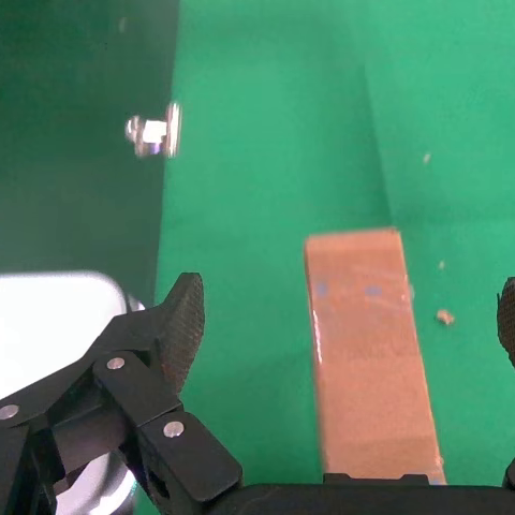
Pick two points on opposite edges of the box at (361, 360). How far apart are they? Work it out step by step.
True span ~ 5.1 cm
Edge pixels: (314, 365), (420, 355)
Apparent span = sqrt((420 - 314)**2 + (365 - 355)**2) = 106 px
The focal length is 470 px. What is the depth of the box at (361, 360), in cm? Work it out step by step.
Depth = focal length * true span / apparent span = 470 * 5.1 / 106 = 22.6 cm
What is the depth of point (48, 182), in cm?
59.1
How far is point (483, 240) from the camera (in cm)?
49.8
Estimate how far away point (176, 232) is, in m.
0.54
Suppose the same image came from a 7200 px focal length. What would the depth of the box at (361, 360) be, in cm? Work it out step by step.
Depth = focal length * true span / apparent span = 7200 * 5.1 / 106 = 346.4 cm
